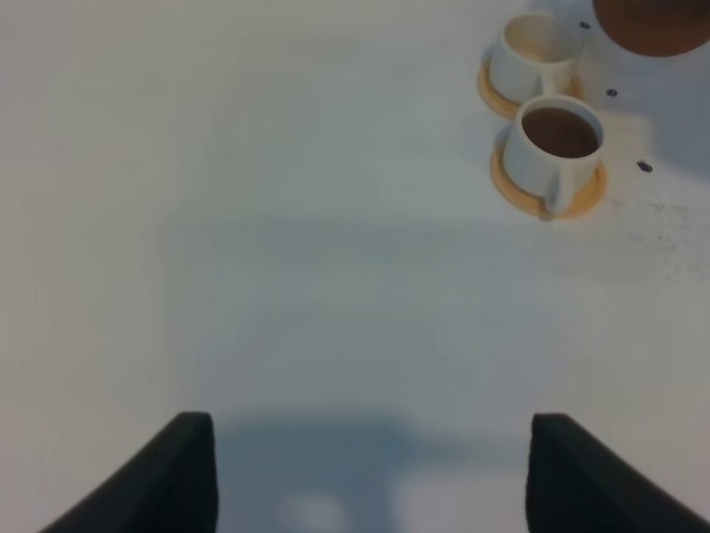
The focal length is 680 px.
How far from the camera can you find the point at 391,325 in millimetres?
368

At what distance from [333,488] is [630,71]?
36.1 cm

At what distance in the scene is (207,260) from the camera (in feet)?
1.263

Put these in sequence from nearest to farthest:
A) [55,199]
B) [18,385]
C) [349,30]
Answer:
[18,385] → [55,199] → [349,30]

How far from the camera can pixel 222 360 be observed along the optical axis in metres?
0.353

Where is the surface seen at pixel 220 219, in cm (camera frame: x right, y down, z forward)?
(-8.0, -2.8, 40.0)

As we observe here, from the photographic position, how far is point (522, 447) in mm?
335

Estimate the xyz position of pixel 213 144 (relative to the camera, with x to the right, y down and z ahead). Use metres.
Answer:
(-0.090, -0.077, 0.431)

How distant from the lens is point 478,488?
32.4 cm

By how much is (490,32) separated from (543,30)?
0.050 metres

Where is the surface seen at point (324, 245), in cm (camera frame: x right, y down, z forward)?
(-1.8, -1.2, 39.4)

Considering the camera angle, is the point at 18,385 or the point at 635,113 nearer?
the point at 18,385

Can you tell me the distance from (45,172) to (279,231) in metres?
0.148

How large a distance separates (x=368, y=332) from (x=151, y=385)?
11.5 cm

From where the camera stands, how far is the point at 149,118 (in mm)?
440

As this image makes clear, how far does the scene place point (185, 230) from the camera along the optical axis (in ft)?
1.296

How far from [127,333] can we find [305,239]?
0.111 m

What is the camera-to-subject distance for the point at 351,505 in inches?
12.50

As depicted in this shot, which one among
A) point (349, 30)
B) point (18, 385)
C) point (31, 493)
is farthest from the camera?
point (349, 30)

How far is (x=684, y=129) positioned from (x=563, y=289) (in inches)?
6.46

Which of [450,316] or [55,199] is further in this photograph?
[55,199]

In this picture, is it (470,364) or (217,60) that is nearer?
(470,364)

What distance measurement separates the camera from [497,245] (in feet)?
1.310
